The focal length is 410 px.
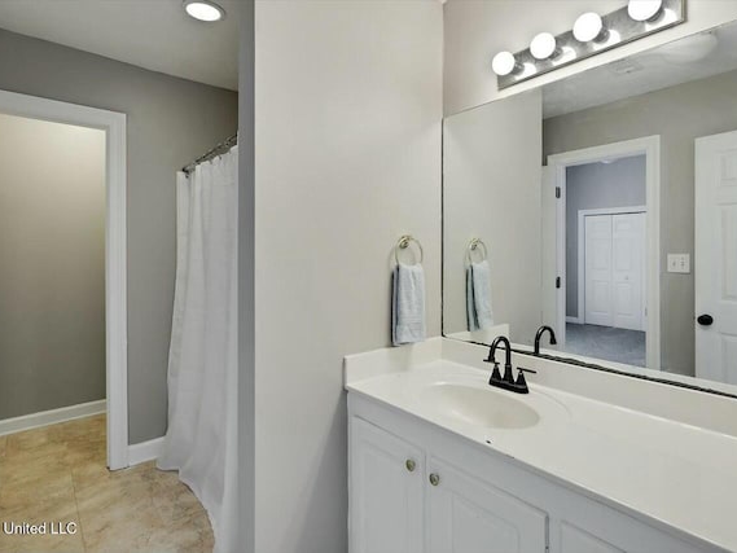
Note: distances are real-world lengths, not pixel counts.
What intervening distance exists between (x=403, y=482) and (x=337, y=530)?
440 mm

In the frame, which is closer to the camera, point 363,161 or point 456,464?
point 456,464

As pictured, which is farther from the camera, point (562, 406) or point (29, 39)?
point (29, 39)

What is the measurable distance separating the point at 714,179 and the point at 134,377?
2908 millimetres

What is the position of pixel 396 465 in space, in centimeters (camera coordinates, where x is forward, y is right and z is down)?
(129, 9, 59)

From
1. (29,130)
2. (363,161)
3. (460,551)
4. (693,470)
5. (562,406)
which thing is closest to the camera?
(693,470)

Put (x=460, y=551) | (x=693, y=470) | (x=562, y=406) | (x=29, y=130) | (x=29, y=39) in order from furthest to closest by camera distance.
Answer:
1. (x=29, y=130)
2. (x=29, y=39)
3. (x=562, y=406)
4. (x=460, y=551)
5. (x=693, y=470)

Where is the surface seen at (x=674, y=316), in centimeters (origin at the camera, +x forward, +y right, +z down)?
(123, 93, 12)

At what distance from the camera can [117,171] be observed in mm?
2412

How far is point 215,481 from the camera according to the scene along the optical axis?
2037 millimetres

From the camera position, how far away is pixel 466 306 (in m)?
1.74

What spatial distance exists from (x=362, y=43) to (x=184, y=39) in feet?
4.02

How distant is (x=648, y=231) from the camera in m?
1.27

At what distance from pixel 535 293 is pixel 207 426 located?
67.3 inches

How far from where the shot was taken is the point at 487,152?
66.9 inches

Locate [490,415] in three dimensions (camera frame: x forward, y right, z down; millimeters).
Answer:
(1454, 434, 492)

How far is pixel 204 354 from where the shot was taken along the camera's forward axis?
2211 millimetres

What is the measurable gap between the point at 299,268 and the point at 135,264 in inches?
63.5

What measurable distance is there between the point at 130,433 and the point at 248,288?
5.97ft

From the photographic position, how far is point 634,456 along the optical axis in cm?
95

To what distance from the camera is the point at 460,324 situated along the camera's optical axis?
1772 millimetres

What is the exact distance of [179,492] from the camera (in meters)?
2.23

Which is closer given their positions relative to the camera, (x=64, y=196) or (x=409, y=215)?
(x=409, y=215)
